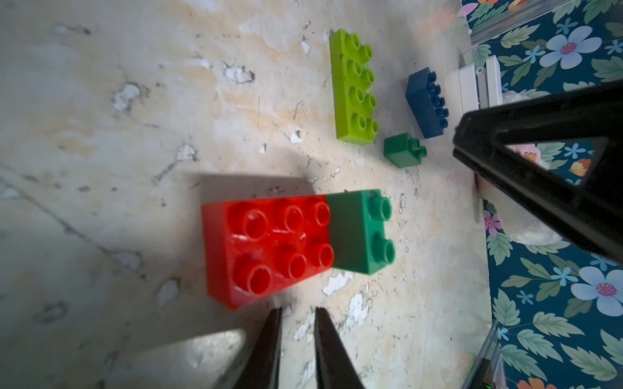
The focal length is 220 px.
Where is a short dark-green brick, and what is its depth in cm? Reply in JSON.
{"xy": [359, 232], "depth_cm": 9.2}
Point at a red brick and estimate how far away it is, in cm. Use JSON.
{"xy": [266, 246], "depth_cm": 7.5}
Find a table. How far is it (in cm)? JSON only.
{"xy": [135, 135], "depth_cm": 6.7}
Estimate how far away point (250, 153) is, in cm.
9.4
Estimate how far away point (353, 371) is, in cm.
6.4
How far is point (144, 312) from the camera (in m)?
0.066
